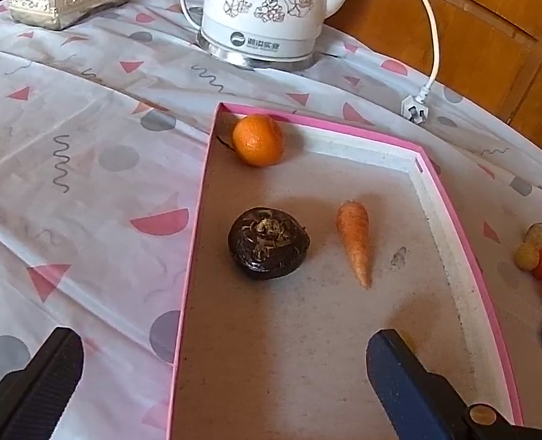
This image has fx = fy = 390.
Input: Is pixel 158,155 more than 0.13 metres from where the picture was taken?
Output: yes
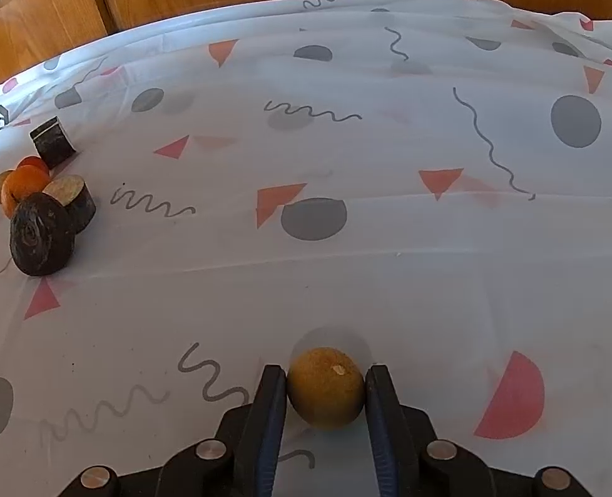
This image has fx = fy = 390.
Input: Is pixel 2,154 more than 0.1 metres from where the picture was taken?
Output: yes
